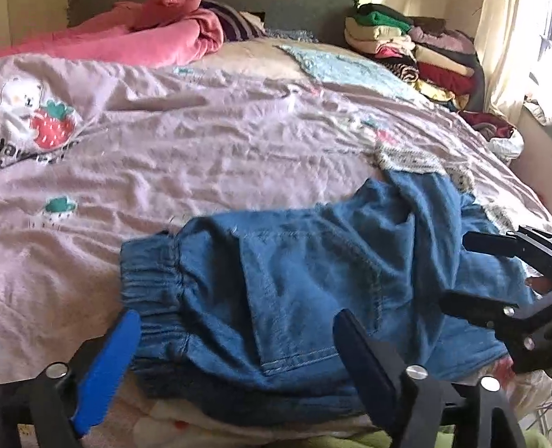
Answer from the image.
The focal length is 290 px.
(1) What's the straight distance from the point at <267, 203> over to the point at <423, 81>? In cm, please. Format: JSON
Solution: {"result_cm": 182.6}
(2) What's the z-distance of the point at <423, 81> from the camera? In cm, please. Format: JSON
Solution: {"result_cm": 153.8}
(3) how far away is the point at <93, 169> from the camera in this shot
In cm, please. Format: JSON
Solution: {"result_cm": 28.5}
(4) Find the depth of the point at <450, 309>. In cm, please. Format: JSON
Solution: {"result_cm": 15.1}
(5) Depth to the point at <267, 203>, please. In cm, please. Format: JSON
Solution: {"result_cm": 29.5}
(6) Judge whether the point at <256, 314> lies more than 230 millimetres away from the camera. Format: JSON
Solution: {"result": false}
